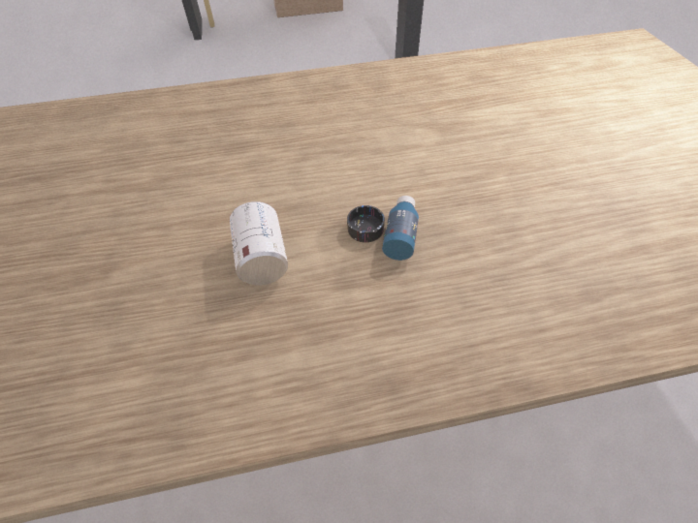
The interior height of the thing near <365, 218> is 2 centimetres.
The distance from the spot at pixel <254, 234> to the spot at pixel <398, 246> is 21 centimetres.
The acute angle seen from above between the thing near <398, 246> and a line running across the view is 79 deg.
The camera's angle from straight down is 38 deg.
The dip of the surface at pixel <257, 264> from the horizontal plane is 90 deg.
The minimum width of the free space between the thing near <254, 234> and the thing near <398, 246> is 14 centimetres.
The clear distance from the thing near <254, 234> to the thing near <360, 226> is 11 centimetres.
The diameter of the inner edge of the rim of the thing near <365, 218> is 6 centimetres.
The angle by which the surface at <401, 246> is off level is 89 deg.
